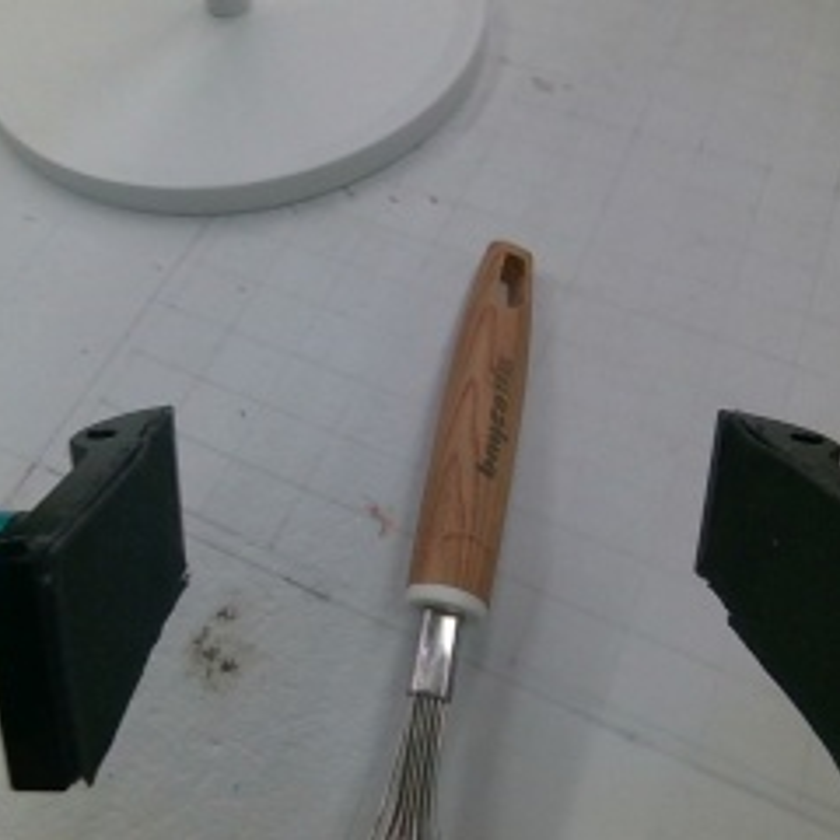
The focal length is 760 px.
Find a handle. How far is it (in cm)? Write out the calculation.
Location: (467, 484)
Edge pixels: (440, 420), (516, 435)
Size in the image = sqrt((516 - 440)^2 + (435 - 420)^2) = 77 px
Real size: about 2.1 cm
Depth = focal length * real size / size in the image = 760 * 2.1 / 77 = 20.7 cm
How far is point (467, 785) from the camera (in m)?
0.18
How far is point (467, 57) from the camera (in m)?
0.29
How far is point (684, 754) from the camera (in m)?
0.18
